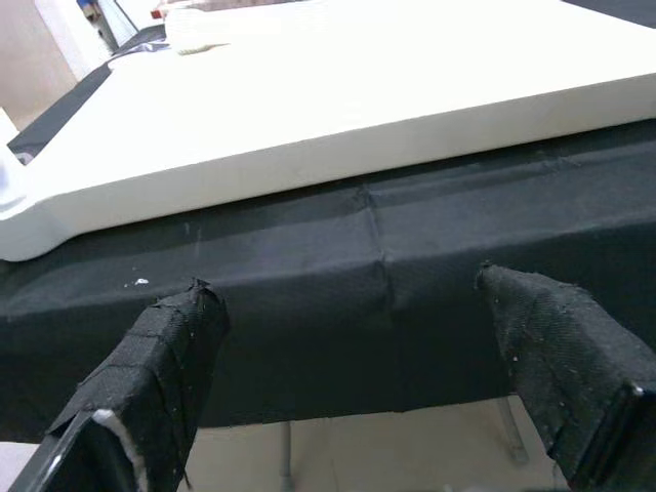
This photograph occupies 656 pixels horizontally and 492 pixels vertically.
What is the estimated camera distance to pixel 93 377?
0.214ft

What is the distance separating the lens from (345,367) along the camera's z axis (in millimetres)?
251

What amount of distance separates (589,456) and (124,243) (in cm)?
27.8

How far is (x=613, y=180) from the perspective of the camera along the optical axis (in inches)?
9.77

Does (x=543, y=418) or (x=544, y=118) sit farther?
(x=544, y=118)

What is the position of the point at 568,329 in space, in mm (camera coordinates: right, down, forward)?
(42, 15, 72)

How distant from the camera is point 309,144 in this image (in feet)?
0.92

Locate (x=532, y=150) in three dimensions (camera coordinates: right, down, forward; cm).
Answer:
(14.0, -6.6, 28.6)

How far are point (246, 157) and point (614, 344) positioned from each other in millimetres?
250

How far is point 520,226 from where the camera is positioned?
0.763ft

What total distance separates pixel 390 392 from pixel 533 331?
0.19 metres

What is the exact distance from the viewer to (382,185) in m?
0.28

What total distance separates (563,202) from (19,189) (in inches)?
13.50

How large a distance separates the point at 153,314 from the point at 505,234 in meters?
0.20

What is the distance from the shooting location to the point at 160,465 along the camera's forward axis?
69 millimetres

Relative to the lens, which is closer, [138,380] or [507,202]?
[138,380]

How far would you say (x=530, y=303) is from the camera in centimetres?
8.5

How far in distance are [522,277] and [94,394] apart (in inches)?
3.32

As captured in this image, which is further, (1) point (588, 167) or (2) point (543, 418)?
(1) point (588, 167)

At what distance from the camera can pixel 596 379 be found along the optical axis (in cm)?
6.4

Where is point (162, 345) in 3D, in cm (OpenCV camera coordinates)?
(-2.9, 1.7, 7.2)
